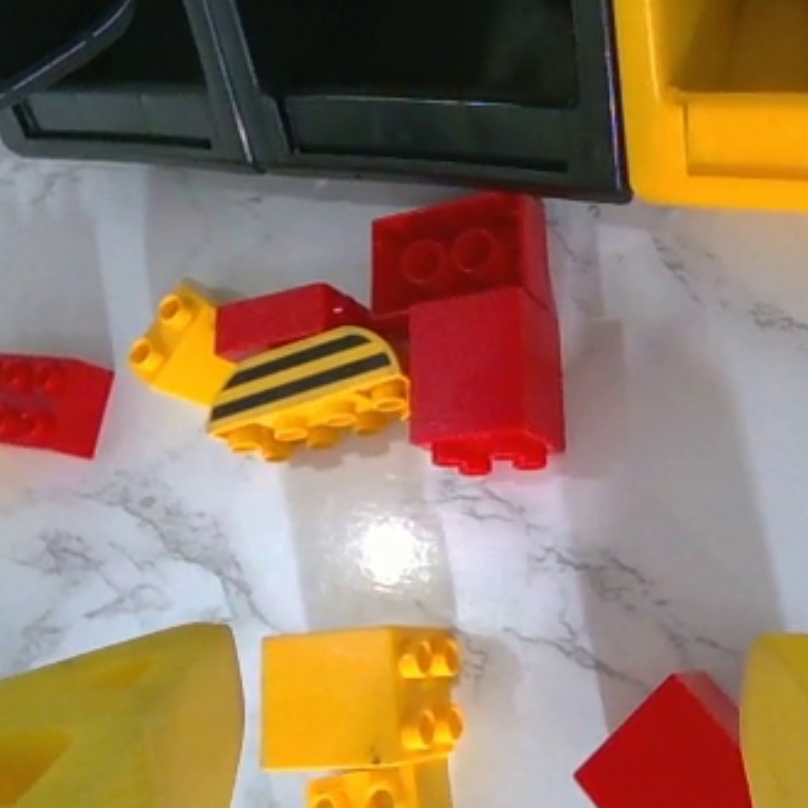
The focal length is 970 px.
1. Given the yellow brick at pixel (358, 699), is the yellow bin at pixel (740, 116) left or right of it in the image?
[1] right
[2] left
[1]
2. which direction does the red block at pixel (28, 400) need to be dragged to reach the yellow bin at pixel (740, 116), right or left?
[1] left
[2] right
[2]
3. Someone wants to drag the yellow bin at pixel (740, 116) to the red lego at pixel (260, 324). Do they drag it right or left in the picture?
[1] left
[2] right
[1]
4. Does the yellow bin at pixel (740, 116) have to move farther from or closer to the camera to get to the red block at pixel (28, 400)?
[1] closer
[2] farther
[2]
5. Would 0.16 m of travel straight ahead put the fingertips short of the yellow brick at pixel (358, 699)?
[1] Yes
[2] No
[2]
